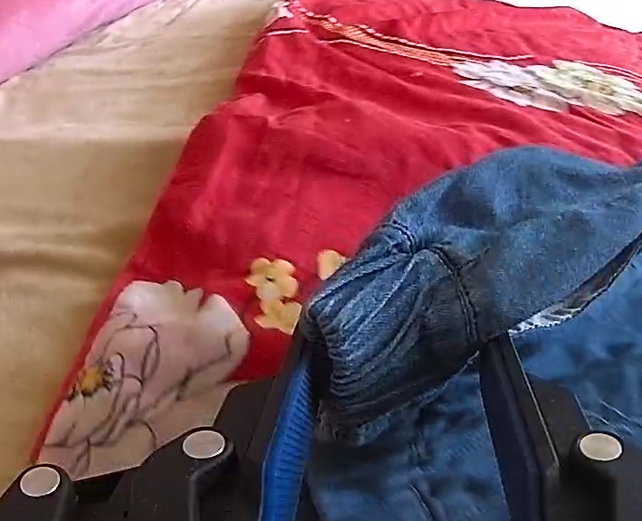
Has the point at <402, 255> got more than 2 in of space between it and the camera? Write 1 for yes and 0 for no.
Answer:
1
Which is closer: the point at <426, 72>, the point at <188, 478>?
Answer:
the point at <188, 478>
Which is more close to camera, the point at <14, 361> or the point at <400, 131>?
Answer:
the point at <14, 361>
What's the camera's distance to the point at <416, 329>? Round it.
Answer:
about 5 in
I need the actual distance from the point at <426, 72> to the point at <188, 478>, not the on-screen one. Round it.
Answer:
about 16 in
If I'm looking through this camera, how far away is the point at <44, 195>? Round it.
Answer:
about 12 in
